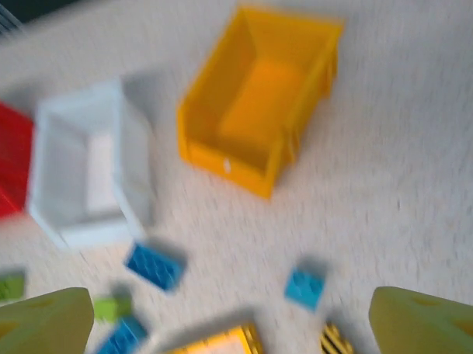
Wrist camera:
- the small blue lego at <130, 333> along-axis offset from the gripper tips: 15.3 cm
- shift to point the jaws at the small blue lego at <130, 333>: 10.4 cm left, 20.9 cm down
- camera depth of the white bin at <90, 198>: 40.9 cm
- the white bin at <90, 198> horizontal side vs hand: left
- gap fingertips the small blue brick at <304, 287>: 20.8 cm
